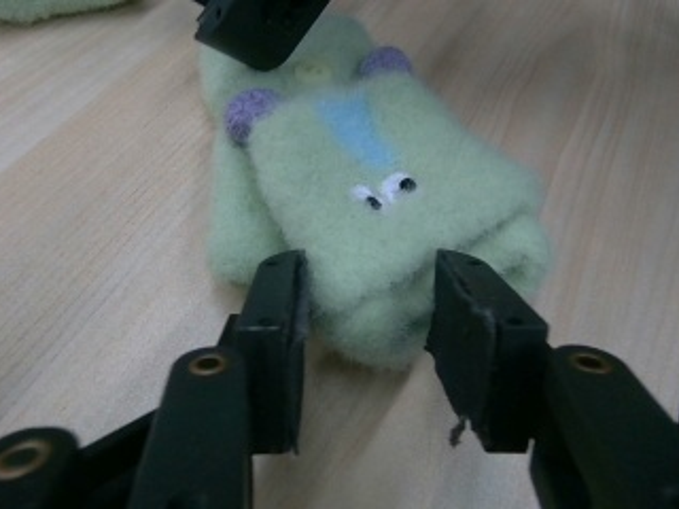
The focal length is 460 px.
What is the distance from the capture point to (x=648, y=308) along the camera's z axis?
0.14 metres

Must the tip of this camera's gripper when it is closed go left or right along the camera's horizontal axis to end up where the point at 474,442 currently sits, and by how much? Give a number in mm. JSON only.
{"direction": "right", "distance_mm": 24}

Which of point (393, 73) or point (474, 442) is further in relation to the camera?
point (393, 73)

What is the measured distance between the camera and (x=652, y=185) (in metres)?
0.16

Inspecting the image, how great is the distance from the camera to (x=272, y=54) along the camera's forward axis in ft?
0.42

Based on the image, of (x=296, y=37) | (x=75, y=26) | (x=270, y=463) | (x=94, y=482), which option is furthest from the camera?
(x=75, y=26)

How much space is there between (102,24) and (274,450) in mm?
159

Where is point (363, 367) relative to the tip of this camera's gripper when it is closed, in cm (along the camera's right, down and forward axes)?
(-0.2, 2.1, 0.1)

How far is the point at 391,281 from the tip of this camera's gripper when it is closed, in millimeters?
11

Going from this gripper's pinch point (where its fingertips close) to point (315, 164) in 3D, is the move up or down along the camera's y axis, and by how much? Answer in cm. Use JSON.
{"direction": "up", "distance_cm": 3.0}

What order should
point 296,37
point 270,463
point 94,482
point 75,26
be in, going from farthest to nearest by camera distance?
point 75,26 > point 296,37 > point 270,463 > point 94,482

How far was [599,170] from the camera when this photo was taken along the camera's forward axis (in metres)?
0.16

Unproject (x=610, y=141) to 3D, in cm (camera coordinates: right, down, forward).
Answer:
(9.8, -4.1, 16.7)

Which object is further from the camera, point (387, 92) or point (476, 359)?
point (387, 92)

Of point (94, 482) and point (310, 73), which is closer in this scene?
point (94, 482)

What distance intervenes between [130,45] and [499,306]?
0.493 ft

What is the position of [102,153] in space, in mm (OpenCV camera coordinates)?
(-70, -30, 134)

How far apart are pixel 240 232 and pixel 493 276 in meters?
0.06

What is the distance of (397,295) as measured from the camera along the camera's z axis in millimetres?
104

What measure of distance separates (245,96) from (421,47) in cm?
8.4

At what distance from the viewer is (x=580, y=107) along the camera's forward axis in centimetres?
17.3

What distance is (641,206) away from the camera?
0.505 ft

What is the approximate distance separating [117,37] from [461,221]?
13.4 cm

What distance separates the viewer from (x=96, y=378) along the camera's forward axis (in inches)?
4.13

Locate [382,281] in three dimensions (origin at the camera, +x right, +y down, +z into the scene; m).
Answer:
(0.010, 0.006, 0.102)

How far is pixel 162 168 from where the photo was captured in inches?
5.29

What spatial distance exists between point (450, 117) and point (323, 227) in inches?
2.12
